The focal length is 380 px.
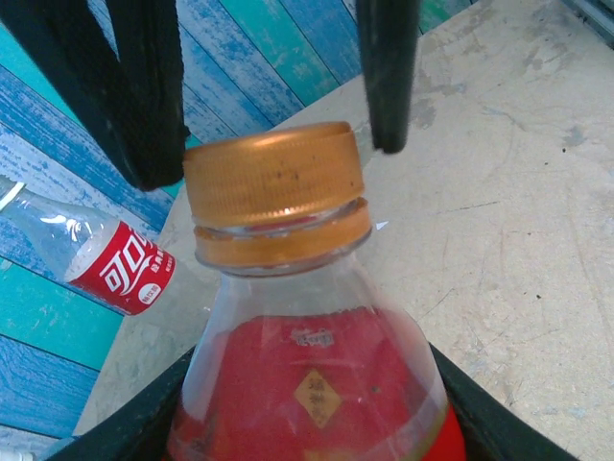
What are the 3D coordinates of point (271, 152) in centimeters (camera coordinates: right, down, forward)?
(-0.5, -1.1, 5.1)

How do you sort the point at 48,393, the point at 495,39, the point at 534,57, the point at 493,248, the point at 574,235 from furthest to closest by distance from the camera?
the point at 48,393, the point at 495,39, the point at 534,57, the point at 493,248, the point at 574,235

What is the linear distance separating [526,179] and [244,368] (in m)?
0.313

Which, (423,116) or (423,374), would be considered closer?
(423,374)

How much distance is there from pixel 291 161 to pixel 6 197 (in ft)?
1.060

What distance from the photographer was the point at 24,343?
1.670 ft

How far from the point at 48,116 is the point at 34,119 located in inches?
1.02

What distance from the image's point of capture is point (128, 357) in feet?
1.731

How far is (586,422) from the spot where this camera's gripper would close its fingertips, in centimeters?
18.9

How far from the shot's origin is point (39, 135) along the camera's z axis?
0.627m

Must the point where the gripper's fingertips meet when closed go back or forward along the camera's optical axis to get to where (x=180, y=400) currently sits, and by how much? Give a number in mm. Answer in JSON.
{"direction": "back", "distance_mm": 25}

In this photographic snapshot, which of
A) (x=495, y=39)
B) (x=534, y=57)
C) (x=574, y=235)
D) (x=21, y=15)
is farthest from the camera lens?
(x=495, y=39)

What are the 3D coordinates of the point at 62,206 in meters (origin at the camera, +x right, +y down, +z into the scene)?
(-0.205, -0.021, 0.309)

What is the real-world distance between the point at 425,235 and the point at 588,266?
12.4 cm

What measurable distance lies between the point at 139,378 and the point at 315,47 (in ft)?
1.904

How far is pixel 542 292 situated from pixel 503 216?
0.073m

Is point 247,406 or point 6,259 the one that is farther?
point 6,259

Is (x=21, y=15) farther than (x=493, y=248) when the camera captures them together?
No

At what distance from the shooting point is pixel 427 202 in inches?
14.01

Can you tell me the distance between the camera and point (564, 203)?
273 millimetres

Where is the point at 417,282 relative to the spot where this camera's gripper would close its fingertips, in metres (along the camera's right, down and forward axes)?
(0.090, 0.010, 0.215)

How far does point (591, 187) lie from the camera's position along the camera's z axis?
0.267 meters

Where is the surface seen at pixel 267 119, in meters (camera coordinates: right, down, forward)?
(-0.085, -0.227, 0.763)

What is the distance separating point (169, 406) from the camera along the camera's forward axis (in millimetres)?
67

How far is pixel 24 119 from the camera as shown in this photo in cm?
61.5

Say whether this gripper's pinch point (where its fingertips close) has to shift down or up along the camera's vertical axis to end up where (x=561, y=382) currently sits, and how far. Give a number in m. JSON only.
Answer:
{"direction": "down", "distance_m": 0.053}

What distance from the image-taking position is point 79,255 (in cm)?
30.5
